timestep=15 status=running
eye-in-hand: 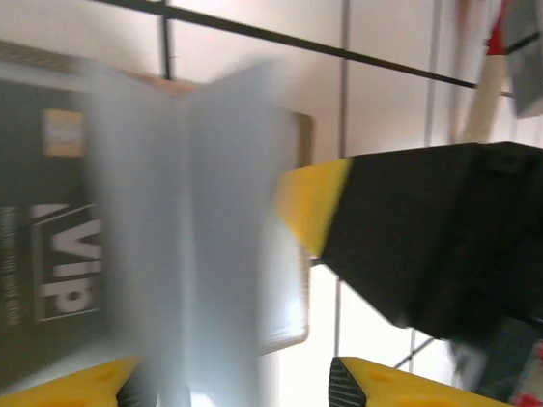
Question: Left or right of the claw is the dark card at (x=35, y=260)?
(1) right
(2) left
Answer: (2)

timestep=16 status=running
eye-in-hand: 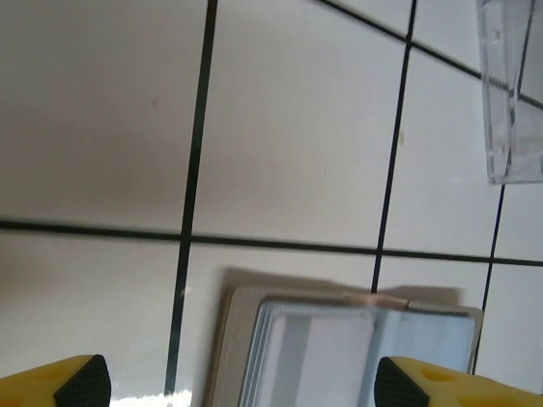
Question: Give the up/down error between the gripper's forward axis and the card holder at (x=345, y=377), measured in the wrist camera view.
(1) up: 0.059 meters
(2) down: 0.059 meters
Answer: (2)

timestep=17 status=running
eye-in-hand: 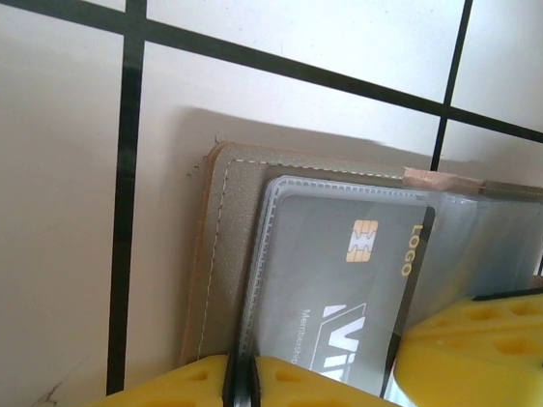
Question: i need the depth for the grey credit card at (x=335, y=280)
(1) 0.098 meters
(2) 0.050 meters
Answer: (1)

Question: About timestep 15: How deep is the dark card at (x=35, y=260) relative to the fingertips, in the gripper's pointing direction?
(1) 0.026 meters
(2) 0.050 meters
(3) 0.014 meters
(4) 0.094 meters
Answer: (3)

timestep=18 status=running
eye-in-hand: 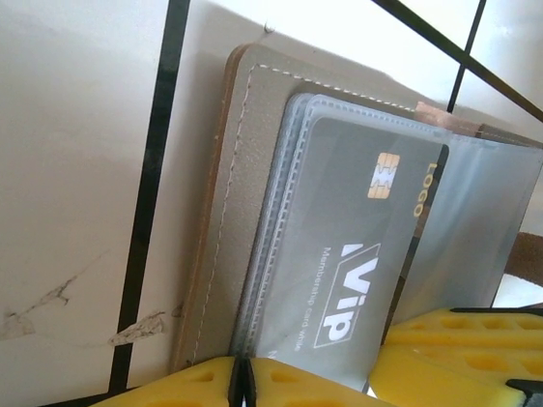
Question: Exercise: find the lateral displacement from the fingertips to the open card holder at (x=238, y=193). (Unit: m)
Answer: Left: 0.001 meters.

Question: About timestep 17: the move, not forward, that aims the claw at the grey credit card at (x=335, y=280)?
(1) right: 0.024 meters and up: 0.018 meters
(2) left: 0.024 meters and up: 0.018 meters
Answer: (1)

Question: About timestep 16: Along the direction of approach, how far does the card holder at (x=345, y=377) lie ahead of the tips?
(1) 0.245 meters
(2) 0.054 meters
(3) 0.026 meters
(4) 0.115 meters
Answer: (2)

